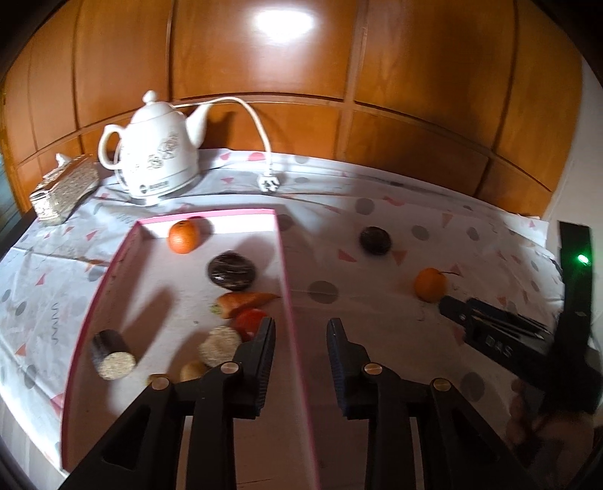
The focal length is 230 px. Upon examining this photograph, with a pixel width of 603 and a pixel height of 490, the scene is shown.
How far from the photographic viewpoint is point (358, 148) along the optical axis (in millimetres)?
435

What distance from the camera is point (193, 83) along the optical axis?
1.106ft

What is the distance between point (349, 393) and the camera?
2.75 inches

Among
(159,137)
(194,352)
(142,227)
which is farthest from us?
(159,137)

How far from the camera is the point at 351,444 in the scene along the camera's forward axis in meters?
0.123

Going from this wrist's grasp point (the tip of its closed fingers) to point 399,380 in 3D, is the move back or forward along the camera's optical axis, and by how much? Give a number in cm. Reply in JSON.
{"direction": "back", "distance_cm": 6.1}

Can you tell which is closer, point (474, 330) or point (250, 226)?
point (474, 330)

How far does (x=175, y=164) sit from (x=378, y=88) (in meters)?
0.400

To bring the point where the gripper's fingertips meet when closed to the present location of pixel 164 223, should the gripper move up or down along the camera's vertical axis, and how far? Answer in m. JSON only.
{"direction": "up", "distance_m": 0.084}

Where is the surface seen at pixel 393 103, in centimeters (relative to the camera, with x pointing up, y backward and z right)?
(32.0, -35.5, 18.9)

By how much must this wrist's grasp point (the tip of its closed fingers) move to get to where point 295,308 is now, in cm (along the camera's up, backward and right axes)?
(-0.7, -7.8, -0.3)

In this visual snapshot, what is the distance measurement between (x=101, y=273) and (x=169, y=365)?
17.1 centimetres

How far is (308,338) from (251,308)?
5.5 cm

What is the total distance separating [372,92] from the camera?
0.347 meters

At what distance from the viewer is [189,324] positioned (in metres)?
0.182

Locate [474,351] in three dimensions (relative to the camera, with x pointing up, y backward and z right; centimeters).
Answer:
(-9.6, -18.6, 19.1)

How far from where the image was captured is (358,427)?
133 millimetres

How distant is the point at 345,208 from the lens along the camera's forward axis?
0.345 metres

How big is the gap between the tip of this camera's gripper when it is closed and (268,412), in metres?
0.074

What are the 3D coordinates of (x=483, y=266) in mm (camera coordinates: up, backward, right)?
(-7, -299, 308)

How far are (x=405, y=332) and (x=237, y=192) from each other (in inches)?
12.58

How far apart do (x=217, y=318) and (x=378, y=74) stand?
1.593 ft

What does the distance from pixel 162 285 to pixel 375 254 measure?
0.823 feet

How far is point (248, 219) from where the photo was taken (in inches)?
10.62

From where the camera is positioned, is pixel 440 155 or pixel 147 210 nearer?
pixel 147 210

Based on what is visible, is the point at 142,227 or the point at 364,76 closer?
the point at 142,227

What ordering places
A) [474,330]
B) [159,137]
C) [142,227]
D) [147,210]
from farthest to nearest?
[147,210] → [159,137] → [142,227] → [474,330]
